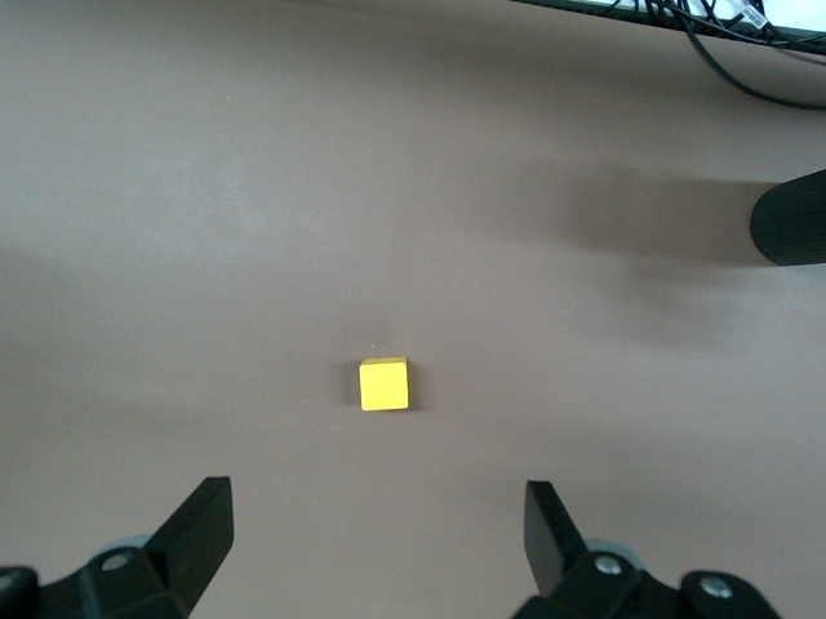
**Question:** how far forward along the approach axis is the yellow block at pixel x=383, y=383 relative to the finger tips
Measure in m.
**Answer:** approx. 0.358 meters

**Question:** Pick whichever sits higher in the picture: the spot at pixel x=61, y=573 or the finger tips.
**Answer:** the finger tips

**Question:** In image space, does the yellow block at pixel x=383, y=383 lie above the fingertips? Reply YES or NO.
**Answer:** YES

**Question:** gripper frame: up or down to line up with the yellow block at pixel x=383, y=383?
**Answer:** down

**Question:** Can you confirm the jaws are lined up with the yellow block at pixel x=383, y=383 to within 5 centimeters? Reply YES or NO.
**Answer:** NO

